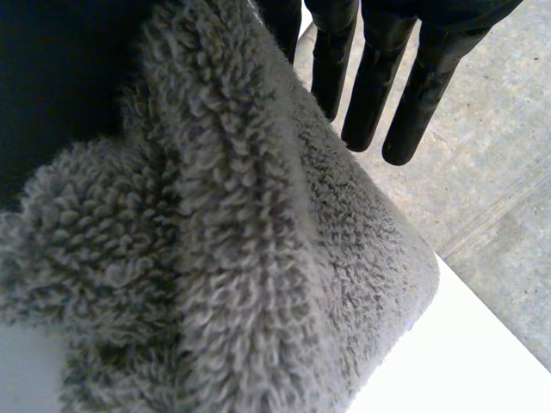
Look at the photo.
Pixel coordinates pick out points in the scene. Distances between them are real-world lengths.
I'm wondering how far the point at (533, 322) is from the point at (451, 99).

That's roughly 0.376 m.

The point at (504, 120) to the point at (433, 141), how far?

Estimated: 0.109 m.

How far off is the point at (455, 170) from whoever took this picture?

I'd estimate 0.575 m.

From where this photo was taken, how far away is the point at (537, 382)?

Roughly 0.371 m.

